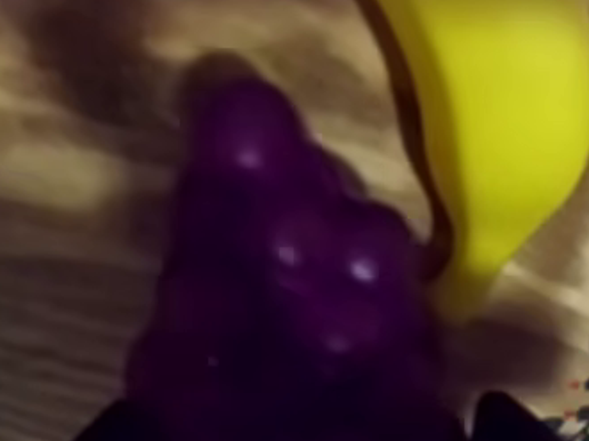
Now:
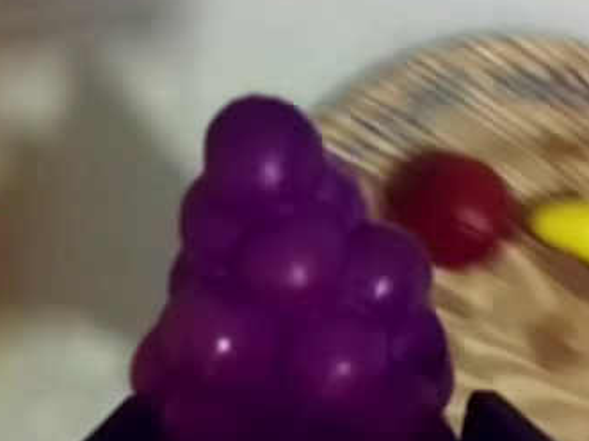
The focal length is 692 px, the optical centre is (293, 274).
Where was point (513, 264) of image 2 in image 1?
out of view
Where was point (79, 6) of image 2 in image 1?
out of view
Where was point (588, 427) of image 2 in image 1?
hidden
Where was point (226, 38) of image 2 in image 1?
out of view
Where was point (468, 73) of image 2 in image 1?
out of view
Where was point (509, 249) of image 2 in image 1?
out of view
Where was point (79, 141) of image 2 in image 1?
out of view
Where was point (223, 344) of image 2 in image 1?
moved
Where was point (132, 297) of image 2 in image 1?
out of view
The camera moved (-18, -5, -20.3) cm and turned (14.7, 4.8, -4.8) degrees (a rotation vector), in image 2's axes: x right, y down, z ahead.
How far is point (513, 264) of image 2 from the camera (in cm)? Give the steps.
In image 1: out of view, so can't triangulate
Depth: about 32.9 cm
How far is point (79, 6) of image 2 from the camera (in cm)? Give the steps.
In image 1: out of view, so can't triangulate
Depth: about 28.8 cm
